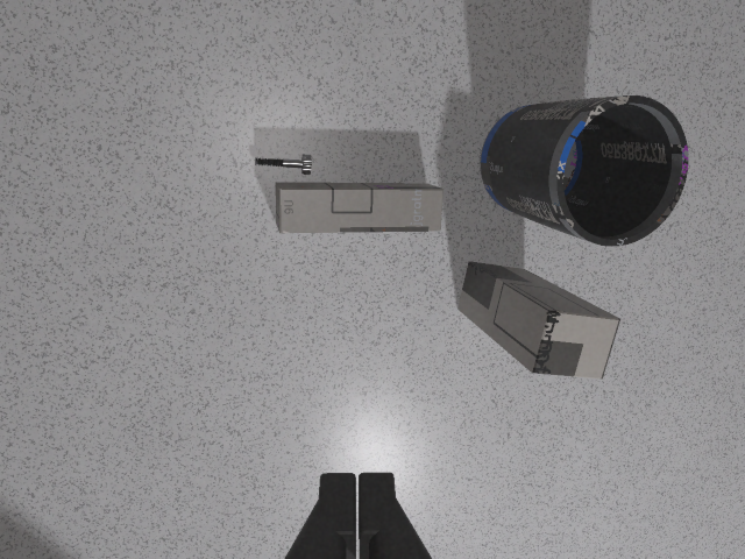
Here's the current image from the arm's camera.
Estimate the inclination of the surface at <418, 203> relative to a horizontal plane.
about 0°
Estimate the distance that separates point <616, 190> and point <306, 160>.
about 186 mm
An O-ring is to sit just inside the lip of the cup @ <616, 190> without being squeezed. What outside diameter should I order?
about 68 mm
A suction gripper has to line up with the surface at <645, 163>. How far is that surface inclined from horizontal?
about 89°
